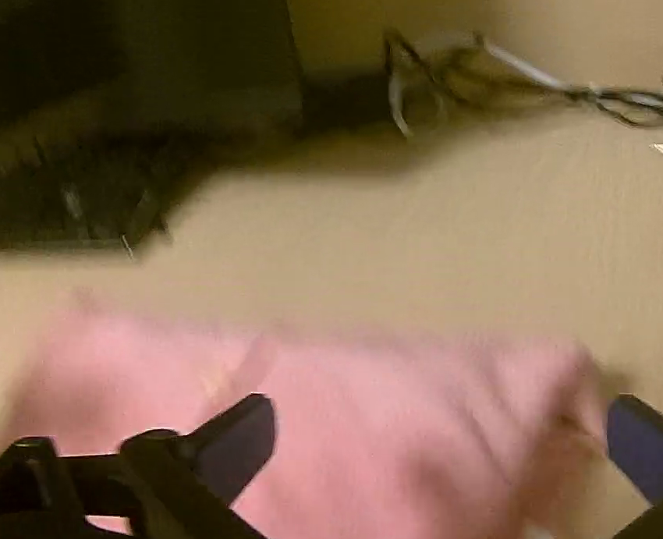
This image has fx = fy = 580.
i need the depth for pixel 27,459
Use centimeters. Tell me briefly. Maybe 7.8cm.
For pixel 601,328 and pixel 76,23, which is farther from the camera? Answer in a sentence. The farther one is pixel 76,23.
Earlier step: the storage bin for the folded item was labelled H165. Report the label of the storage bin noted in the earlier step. Bin label H165
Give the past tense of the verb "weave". Wove
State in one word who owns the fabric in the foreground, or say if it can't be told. Unknown
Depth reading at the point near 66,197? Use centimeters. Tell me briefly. Looks like 54.8cm.
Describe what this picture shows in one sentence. A blurry view past dark gripper fingers shows a pink cloth on a beige surface, with dark objects and a bundle of cables behind it.
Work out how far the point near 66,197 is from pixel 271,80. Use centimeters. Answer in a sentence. The distance is about 28.9cm.
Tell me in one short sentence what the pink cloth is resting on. The pink cloth is on a beige surface.
